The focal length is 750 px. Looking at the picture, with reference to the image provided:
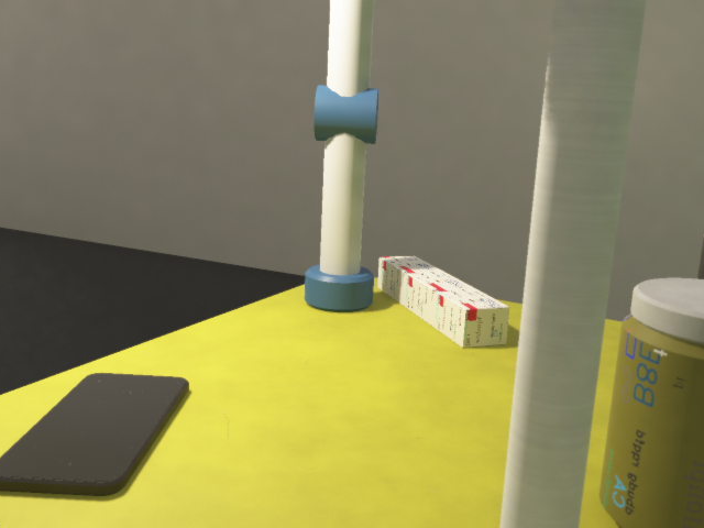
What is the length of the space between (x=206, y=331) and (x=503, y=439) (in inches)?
11.68

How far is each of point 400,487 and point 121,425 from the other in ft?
0.57

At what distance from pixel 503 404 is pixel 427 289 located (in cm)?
19.9

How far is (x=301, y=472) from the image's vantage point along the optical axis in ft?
1.42

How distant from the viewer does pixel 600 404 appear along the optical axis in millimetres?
545

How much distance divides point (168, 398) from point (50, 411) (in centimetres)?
7.2

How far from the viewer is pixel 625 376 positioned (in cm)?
37.3

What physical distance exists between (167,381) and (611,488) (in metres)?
0.30

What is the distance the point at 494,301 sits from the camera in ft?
2.21

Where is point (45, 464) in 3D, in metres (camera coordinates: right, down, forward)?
(-0.164, 0.108, 0.414)

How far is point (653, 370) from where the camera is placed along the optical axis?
35.3 cm

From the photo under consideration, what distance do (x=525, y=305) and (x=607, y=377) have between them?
0.38 m

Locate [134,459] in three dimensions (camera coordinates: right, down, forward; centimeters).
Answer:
(-12.0, 10.8, 42.5)

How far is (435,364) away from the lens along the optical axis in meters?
0.61

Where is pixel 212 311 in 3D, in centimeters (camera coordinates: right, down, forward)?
(-53.2, 18.4, 292.0)

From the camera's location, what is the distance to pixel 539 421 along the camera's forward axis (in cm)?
25.4

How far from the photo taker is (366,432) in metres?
0.48

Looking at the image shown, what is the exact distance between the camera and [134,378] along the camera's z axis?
1.757 feet
